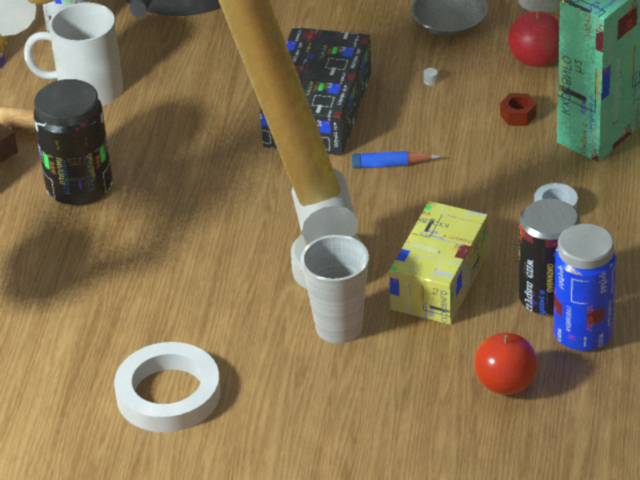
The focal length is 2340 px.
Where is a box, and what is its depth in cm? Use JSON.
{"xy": [329, 81], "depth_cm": 283.2}
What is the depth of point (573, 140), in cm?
279.7
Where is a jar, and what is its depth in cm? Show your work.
Location: (72, 142)
Endpoints: (62, 79), (83, 204)
Apparent size = sqrt((83 - 62)^2 + (204 - 79)^2) = 127 px
True size ≈ 15.1 cm
Depth = focal length * true size / apparent size = 2340 * 15.1 / 127 = 278.2 cm
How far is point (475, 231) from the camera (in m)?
2.618
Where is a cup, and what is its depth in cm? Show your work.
Location: (336, 286)
Endpoints: (330, 236), (352, 339)
Apparent size = sqrt((352 - 330)^2 + (339 - 236)^2) = 105 px
True size ≈ 11.7 cm
Depth = focal length * true size / apparent size = 2340 * 11.7 / 105 = 260.7 cm
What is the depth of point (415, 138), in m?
2.839
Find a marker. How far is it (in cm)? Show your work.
Location: (388, 159)
Endpoints: (352, 161), (439, 156)
Apparent size = sqrt((439 - 352)^2 + (161 - 156)^2) = 87 px
True size ≈ 10.4 cm
Depth = focal length * true size / apparent size = 2340 * 10.4 / 87 = 279.7 cm
